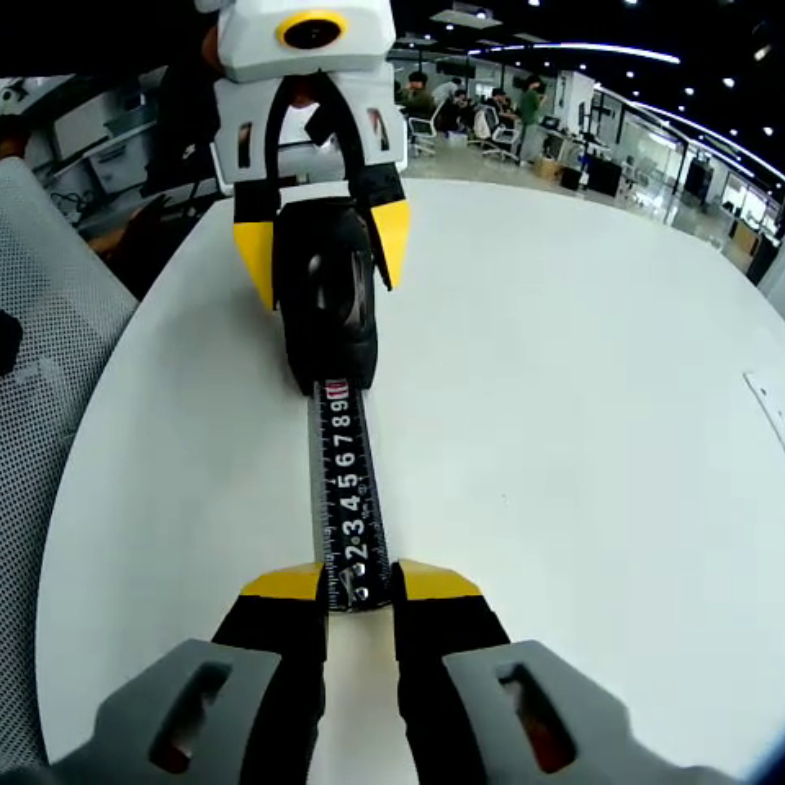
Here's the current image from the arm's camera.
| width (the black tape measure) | 23 millimeters. |
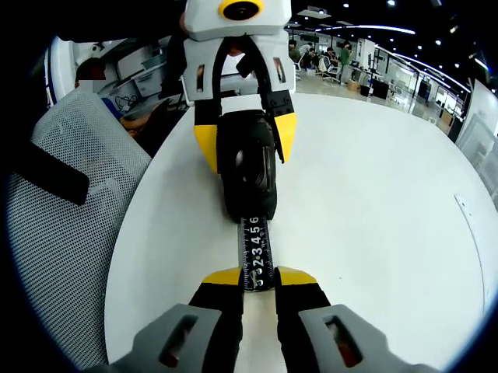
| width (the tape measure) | 23 millimeters. |
